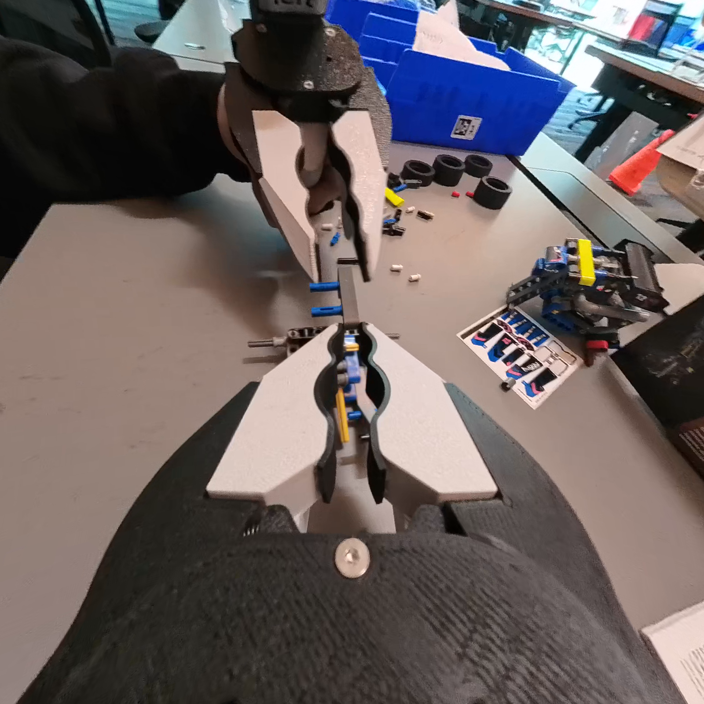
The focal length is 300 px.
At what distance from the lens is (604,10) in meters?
3.730

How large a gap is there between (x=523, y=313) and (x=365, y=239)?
0.190m

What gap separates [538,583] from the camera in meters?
0.047

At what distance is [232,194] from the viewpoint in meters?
0.303

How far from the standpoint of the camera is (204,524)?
5.8cm

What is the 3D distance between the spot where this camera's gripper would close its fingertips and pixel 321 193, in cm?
13.1

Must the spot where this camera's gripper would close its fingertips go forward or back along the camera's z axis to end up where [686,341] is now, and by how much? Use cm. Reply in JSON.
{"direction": "forward", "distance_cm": 5.6}

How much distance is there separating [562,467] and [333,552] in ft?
0.673

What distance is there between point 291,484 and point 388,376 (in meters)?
0.046

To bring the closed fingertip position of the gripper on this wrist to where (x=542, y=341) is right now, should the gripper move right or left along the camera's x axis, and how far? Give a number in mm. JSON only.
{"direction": "right", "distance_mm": 167}

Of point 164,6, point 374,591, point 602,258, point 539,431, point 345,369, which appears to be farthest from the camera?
point 164,6

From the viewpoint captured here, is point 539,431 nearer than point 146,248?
Yes

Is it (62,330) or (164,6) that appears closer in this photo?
(62,330)

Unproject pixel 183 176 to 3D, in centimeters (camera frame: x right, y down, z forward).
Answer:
(-14.8, -15.5, 26.0)

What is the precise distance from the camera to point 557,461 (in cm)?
19.5

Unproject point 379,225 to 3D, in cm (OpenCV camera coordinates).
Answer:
(1.6, -7.4, 17.3)

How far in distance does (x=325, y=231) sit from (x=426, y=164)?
0.209 m

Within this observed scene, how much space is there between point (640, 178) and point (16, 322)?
3.709 metres

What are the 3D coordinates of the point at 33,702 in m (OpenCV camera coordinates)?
(-0.042, 0.046, 0.039)

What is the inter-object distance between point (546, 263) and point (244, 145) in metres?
0.231

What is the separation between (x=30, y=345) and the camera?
0.579ft

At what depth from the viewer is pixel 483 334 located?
251 millimetres

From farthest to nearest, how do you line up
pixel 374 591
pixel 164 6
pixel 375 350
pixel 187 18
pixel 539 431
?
pixel 164 6, pixel 187 18, pixel 539 431, pixel 375 350, pixel 374 591

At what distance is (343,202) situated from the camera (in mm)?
206

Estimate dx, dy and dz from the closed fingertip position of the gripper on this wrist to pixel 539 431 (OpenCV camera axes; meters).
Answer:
(0.131, 0.070, 0.053)

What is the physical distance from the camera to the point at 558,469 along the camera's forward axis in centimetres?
19.2

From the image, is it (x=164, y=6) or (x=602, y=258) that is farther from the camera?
(x=164, y=6)
